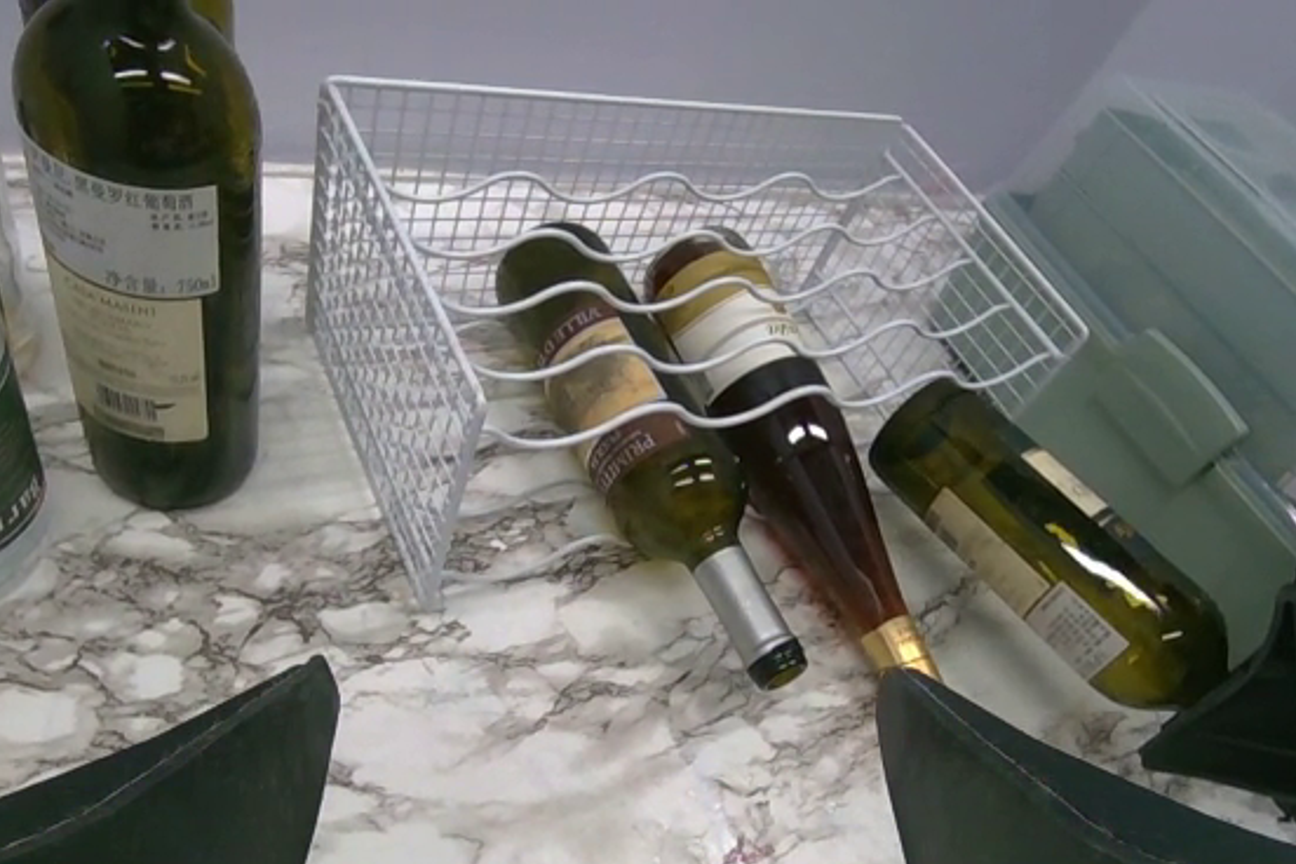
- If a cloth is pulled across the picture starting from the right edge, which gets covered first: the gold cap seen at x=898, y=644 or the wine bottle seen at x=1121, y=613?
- the wine bottle
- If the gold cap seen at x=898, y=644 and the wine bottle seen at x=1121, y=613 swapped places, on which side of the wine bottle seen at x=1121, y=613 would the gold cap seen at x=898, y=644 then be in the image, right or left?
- right
